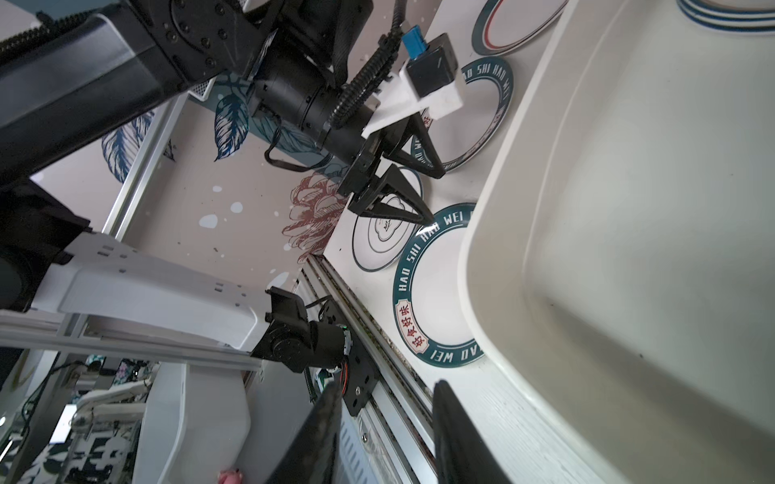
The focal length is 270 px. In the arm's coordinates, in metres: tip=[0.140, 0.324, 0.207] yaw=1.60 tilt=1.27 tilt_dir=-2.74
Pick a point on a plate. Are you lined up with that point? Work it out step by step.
Plate: at (437, 336)
Spot straight below the gripper: (585, 420)
Offset right in the image: about -0.120 m
Offset up in the image: about 0.084 m
Image right, in the arm's axes = (cos(yaw), sin(yaw)) = (cos(1.60), sin(1.60)) = (-0.029, 1.000)
Image up, in the arm's axes = (-sin(yaw), cos(yaw)) = (-1.000, -0.029)
Move = offset right * image right + offset up * image up = -0.120 * (-0.029, 1.000) + 0.084 * (-1.000, -0.029) = (-0.081, -0.122) m
Goal = tip + move = (0.140, 0.324) + (-0.081, -0.122) = (0.059, 0.202) m
Distance to move = sqrt((-0.081)^2 + (-0.122)^2) = 0.146 m
Lined up (within 0.02 m)? 0.146 >= 0.02, so no
